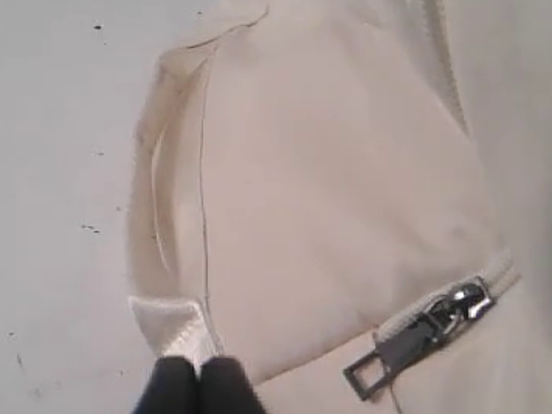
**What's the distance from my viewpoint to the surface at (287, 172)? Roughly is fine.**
26 centimetres

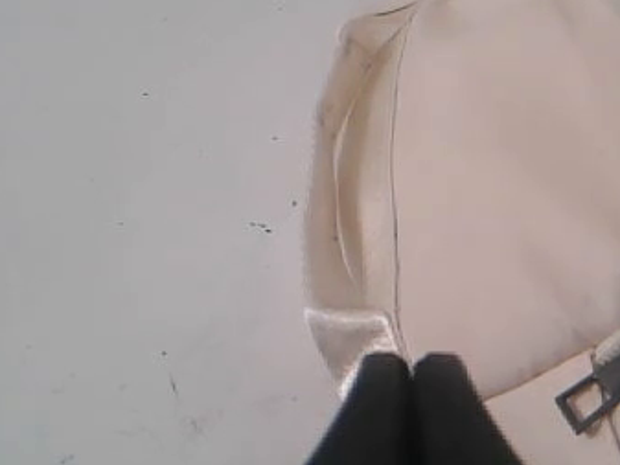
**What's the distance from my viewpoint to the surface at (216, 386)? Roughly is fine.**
28 centimetres

